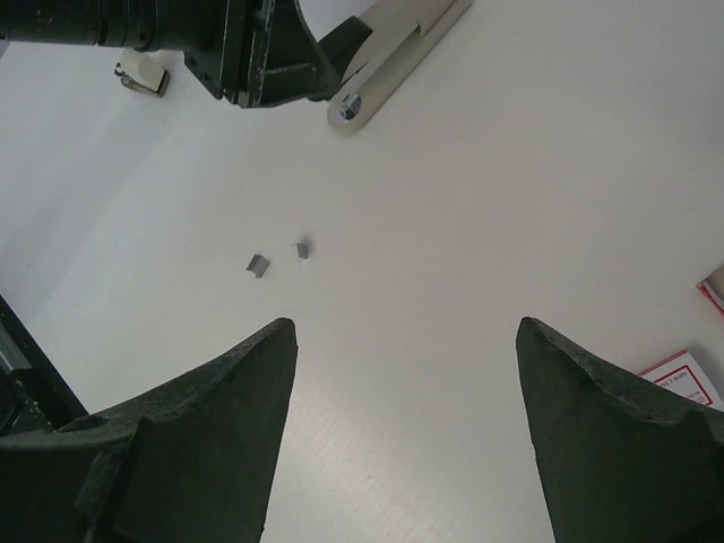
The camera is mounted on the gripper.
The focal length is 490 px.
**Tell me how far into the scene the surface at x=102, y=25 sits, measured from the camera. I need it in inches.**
9.6 inches.

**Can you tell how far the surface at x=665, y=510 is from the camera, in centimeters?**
6.1 centimeters.

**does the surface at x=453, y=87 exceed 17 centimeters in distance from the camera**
Yes.

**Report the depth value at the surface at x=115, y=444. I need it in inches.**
2.5 inches.

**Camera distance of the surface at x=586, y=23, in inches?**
13.4 inches.

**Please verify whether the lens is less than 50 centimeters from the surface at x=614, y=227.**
Yes.

